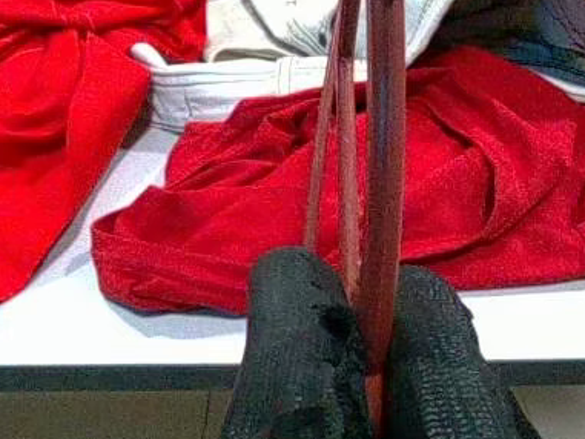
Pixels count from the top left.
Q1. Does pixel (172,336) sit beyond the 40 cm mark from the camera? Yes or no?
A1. No

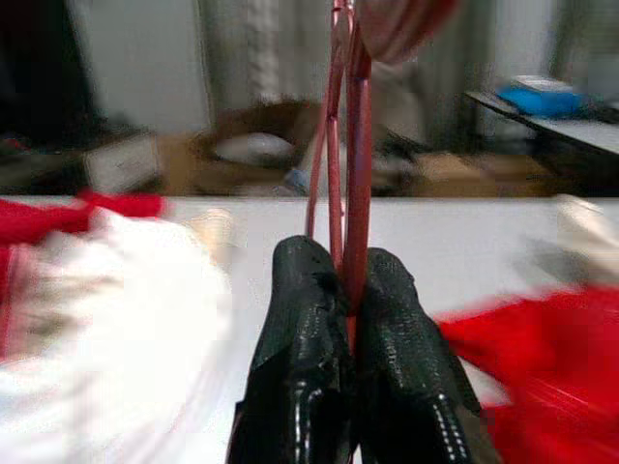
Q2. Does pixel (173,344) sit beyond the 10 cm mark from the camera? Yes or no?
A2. Yes

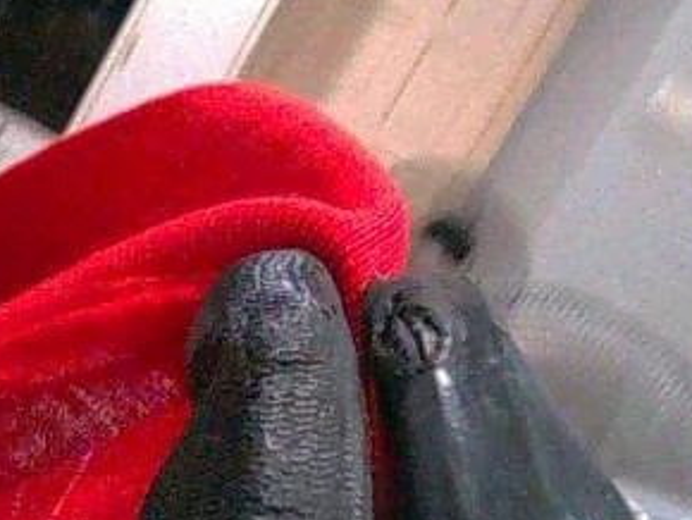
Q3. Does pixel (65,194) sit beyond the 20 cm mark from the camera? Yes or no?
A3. No

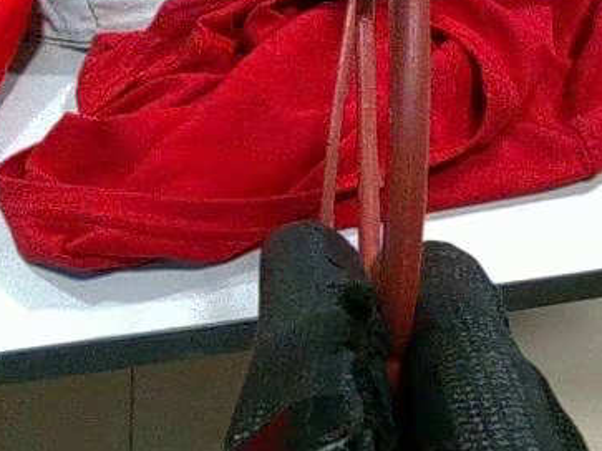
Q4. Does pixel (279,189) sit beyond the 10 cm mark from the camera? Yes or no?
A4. Yes

